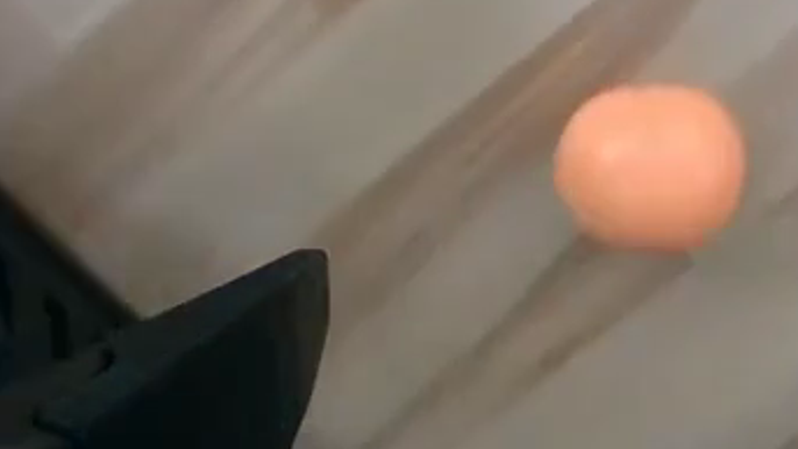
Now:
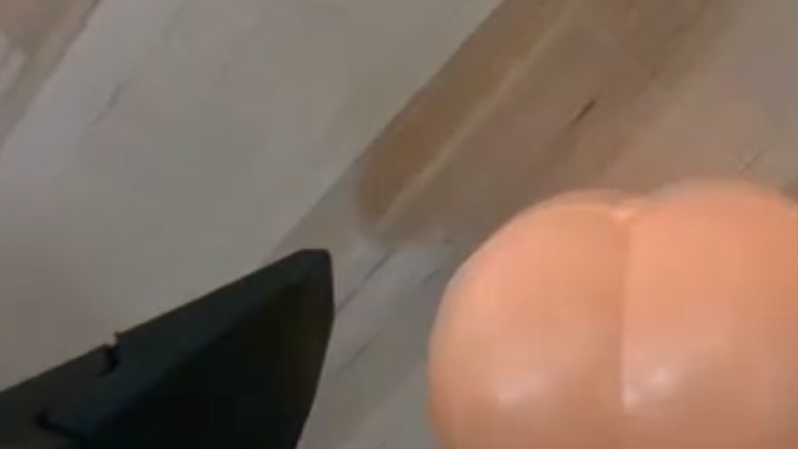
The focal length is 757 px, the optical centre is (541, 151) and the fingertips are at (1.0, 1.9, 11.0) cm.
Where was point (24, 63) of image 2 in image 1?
[317, 17]
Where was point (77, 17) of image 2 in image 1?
out of view
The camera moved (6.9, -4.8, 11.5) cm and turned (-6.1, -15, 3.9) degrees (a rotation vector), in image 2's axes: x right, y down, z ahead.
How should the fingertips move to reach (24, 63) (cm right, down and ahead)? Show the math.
In image 1: (317, 17)
Lens distortion: small
Corrected for the turn = (317, 17) rotated by (6.1, 15, -3.9) degrees = (508, -52)
Parallax in x = 508 − 24 = 484 px
Pixels from centre = 508 − 541 = -33 px
Depth = (focal length × move right − pixels from centre × move ahead) / parallax = (757 × 6.9 − (-33) × 11.5) / 484 = (5223.3 − (-379.5)) / 484 = 5602.8 / 484 = 11.6 cm
Right of the camera = (x − centre x) × depth / focal length = (24 − 541) × 11.6 / 757 = -7.9 cm
Down from the camera = (y − centre y) × depth / focal length = (63 − 151) × 11.6 / 757 = -1.3 cm
Offset = (right, down, depth) − fingertips = (-7.9, -1.3, 11.6) − (1.0, 1.9, 11.0) = (-8.9, -3.2, 0.6) cm
Is that point where the fingertips would close? no
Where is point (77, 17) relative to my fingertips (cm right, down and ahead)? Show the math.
In image 1: out of view, so can't triangulate
Depth ≈ 11.1 cm
Right of the camera = (x − centre x) × depth / focal length = (77 − 541) × 11.1 / 757 = -6.8 cm
Down from the camera = (y − centre y) × depth / focal length = (17 − 151) × 11.1 / 757 = -2.0 cm
Offset = (right, down, depth) − fingertips = (-6.8, -2.0, 11.1) − (1.0, 1.9, 11.0) = (-7.8, -3.9, 0.1) cm
Is that point where the fingertips would close? no
